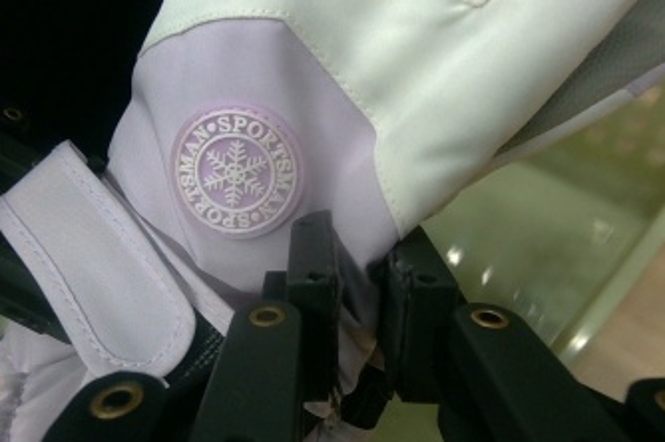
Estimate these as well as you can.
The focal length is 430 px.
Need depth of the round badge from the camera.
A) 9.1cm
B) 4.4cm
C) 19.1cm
A) 9.1cm

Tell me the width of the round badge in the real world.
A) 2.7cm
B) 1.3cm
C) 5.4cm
A) 2.7cm

